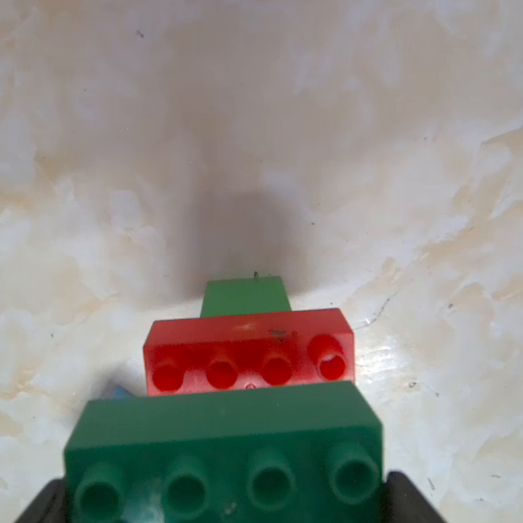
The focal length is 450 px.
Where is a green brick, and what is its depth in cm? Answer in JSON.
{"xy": [252, 473], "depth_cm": 8.1}
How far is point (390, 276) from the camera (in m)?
0.190
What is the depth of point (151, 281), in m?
0.192
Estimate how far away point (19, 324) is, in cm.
19.6
